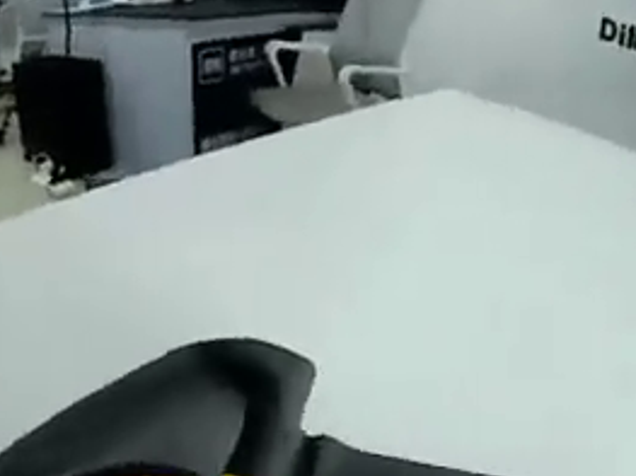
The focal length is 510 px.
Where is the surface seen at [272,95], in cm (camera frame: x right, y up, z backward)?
(-16.1, 54.0, -188.1)

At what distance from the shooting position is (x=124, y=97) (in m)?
2.017

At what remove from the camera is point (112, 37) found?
1.918 meters

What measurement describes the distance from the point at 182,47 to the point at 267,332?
1.751 meters

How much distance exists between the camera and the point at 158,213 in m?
0.372

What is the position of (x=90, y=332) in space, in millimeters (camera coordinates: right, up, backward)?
(-119, -51, -249)

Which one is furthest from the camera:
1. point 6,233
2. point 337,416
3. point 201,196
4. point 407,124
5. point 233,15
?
point 233,15

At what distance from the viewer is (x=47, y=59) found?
2028mm

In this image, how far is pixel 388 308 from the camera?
0.983ft

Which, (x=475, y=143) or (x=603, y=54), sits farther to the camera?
(x=603, y=54)

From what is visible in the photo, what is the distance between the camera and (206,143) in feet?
6.574

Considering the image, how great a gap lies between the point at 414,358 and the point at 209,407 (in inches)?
4.72

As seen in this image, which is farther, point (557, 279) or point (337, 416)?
point (557, 279)

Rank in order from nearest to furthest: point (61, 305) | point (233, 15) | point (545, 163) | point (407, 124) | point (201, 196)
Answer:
point (61, 305), point (201, 196), point (545, 163), point (407, 124), point (233, 15)

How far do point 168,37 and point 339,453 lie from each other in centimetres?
188.9

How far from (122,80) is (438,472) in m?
2.130

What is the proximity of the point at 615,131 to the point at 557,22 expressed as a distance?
0.556 metres

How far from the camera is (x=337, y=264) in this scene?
1.106ft

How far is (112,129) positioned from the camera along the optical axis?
212.4cm

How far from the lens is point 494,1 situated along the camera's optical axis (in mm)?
2130

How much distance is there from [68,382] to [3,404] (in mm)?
34

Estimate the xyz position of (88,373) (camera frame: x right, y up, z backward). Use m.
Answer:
(-0.109, -0.067, -0.222)
